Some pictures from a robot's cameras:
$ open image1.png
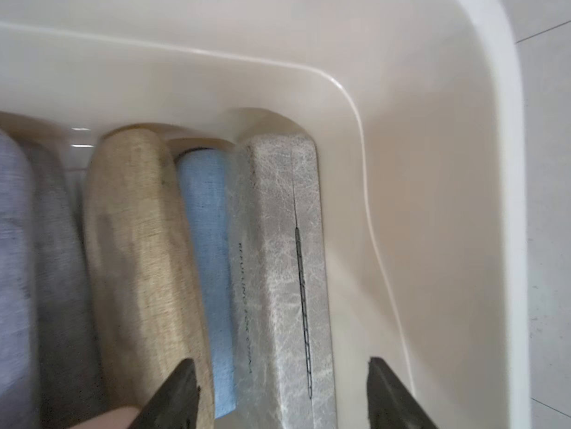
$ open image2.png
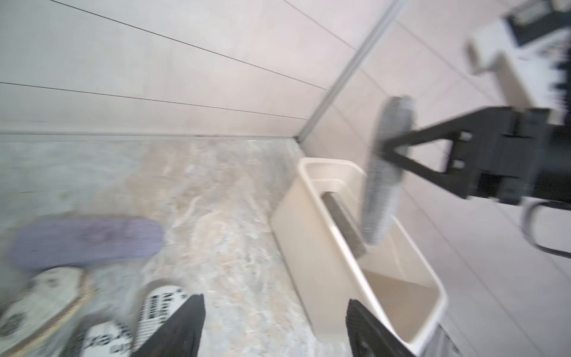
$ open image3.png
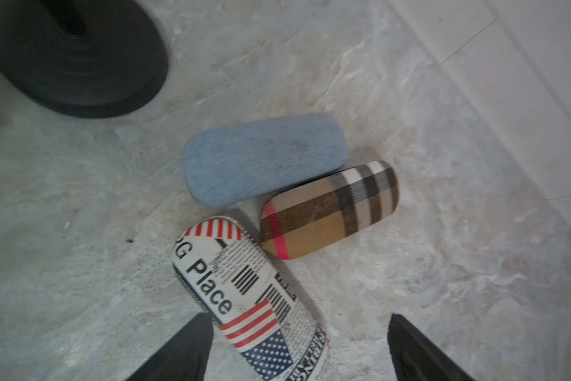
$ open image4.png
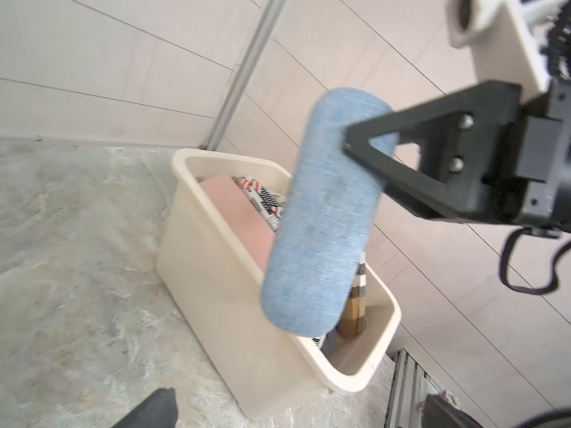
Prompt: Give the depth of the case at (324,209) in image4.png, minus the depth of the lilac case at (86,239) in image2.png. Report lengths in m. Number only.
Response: -0.100

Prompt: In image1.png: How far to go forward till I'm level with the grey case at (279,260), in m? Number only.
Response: 0.053

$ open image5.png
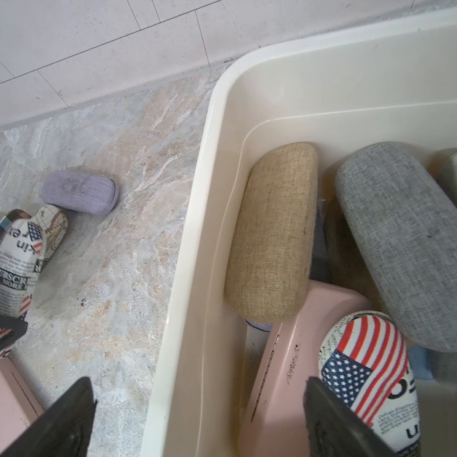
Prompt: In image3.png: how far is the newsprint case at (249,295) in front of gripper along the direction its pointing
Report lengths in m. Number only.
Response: 0.054

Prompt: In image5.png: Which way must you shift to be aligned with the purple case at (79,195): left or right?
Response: left

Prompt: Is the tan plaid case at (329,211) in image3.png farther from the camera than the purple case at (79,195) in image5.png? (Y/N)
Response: N

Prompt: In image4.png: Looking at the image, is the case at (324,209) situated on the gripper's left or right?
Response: right

